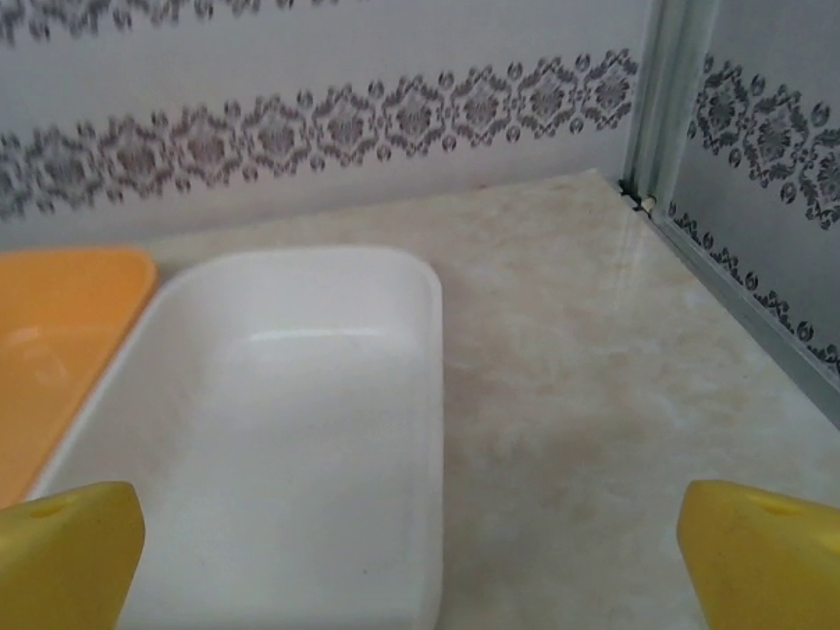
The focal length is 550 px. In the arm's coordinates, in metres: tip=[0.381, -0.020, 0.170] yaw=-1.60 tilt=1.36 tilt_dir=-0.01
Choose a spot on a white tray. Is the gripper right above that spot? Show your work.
White tray: pixel (310, 442)
Spot straight below the gripper: below the picture
Error right in the picture ≈ -0.068 m
Error up in the picture ≈ 0.137 m
Picture right, in the arm's axes = (cos(yaw), sin(yaw)) = (cos(-1.60), sin(-1.60)) = (-0.029, -1.000)
Picture up, in the arm's axes = (-sin(yaw), cos(yaw)) = (1.000, -0.029)
Move = error right × picture right + error up × picture up = -0.068 × (-0.029, -1.000) + 0.137 × (1.000, -0.029) = (0.139, 0.064) m
New position = tip + move = (0.381, -0.020) + (0.139, 0.064) = (0.520, 0.044) m
Length of the move = √(0.139² + 0.064²) = 0.153 m
Lined up (within 0.02 m)? 0.153 ≥ 0.02, so no
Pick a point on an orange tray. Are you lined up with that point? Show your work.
Orange tray: pixel (32, 338)
Spot straight below the gripper: below the picture
Error right in the picture ≈ -0.280 m
Error up in the picture ≈ 0.237 m
Picture right, in the arm's axes = (cos(yaw), sin(yaw)) = (cos(-1.60), sin(-1.60)) = (-0.029, -1.000)
Picture up, in the arm's axes = (-sin(yaw), cos(yaw)) = (1.000, -0.029)
Move = error right × picture right + error up × picture up = -0.280 × (-0.029, -1.000) + 0.237 × (1.000, -0.029) = (0.245, 0.273) m
New position = tip + move = (0.381, -0.020) + (0.245, 0.273) = (0.626, 0.253) m
Length of the move = √(0.245² + 0.273²) = 0.367 m
Lined up (within 0.02 m)? 0.367 ≥ 0.02, so no
